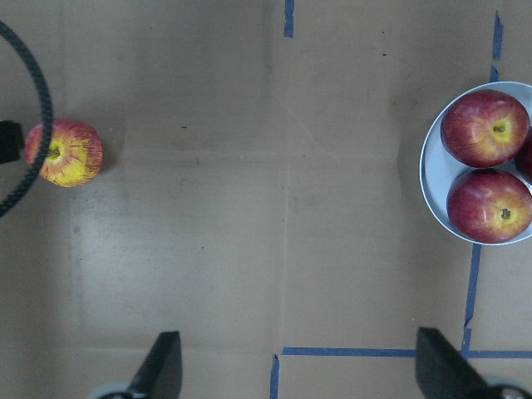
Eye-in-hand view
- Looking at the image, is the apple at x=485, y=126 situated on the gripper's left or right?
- Right
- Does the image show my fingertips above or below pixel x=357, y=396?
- Above
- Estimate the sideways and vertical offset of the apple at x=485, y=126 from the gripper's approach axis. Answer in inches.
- Right by 7.7 inches, up by 4.2 inches
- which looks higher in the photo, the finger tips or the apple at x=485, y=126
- The apple at x=485, y=126
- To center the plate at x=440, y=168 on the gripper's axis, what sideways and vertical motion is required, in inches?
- Right by 7.2 inches, up by 2.6 inches
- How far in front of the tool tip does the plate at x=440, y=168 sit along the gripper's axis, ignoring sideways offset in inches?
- 11.3 inches
